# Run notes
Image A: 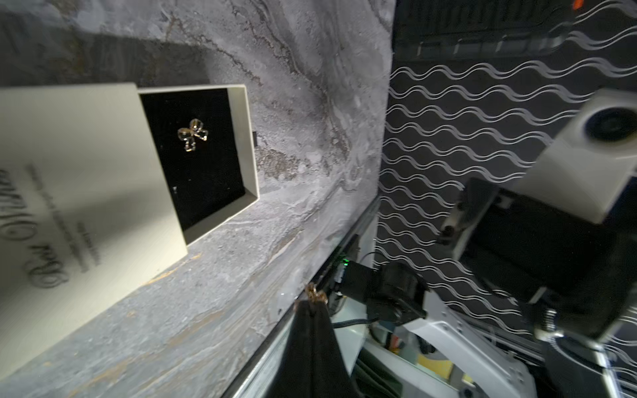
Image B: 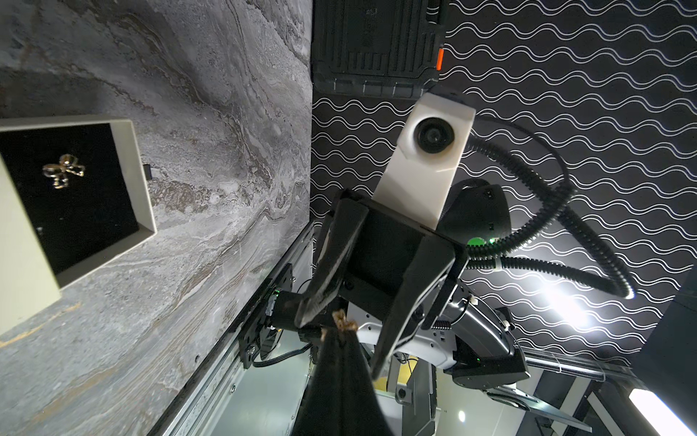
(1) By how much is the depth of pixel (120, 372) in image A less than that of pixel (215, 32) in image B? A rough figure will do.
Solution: 4 in.
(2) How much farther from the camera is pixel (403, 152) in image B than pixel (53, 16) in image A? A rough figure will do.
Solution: 3 in.
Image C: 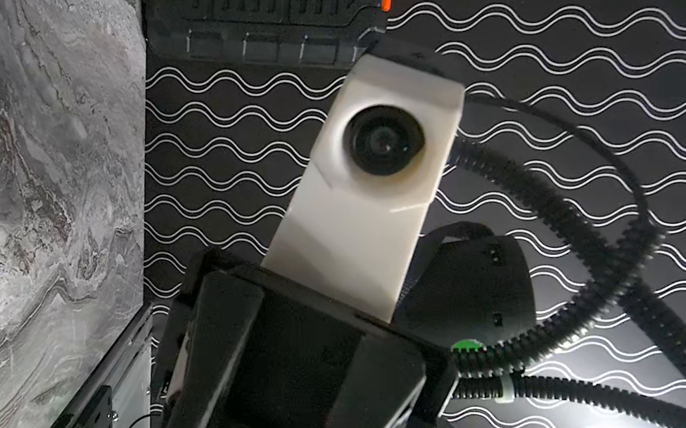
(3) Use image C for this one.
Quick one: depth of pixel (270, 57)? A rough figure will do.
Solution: 22 in.
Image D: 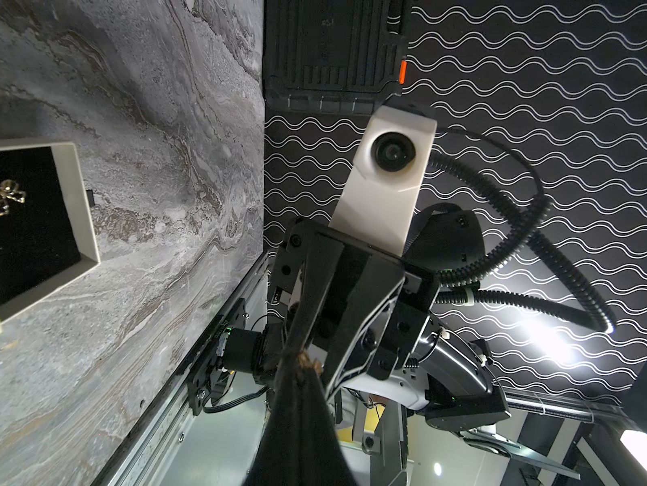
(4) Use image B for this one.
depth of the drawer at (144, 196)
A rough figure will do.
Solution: 6 in.
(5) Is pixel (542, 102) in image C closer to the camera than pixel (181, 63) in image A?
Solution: No.
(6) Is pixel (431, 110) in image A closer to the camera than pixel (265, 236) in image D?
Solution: Yes.
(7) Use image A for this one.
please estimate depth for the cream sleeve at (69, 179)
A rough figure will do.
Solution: 3 in.
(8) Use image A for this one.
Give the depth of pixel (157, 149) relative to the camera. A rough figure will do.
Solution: 4 in.
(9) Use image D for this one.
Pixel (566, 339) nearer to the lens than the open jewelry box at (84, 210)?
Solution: No.
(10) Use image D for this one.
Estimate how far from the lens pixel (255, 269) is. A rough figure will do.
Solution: 25 in.
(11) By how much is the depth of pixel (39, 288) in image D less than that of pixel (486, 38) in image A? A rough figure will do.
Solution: 10 in.
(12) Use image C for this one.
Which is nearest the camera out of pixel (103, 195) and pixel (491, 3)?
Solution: Pixel (103, 195).
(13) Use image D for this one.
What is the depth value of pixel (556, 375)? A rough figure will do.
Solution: 29 in.
